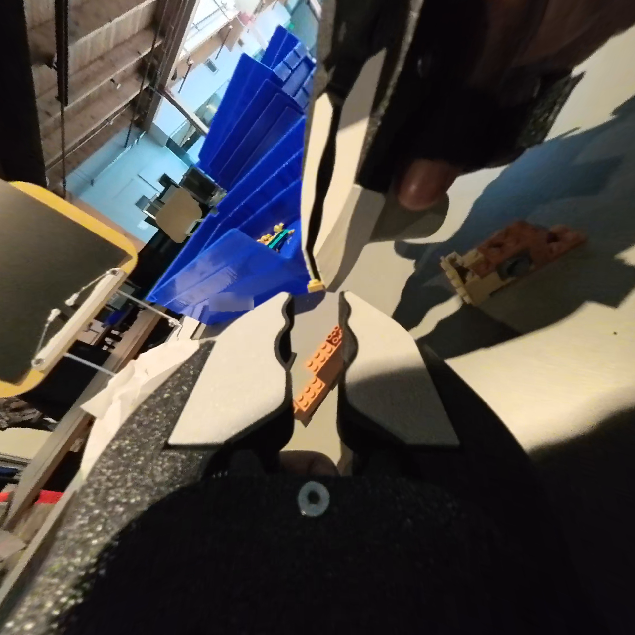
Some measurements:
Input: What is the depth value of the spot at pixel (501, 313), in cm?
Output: 14.1 cm
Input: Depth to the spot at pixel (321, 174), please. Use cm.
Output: 13.3 cm
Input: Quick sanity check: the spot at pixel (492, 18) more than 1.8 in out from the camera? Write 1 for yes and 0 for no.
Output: 1
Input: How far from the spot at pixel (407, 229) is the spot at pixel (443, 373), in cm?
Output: 7.5 cm
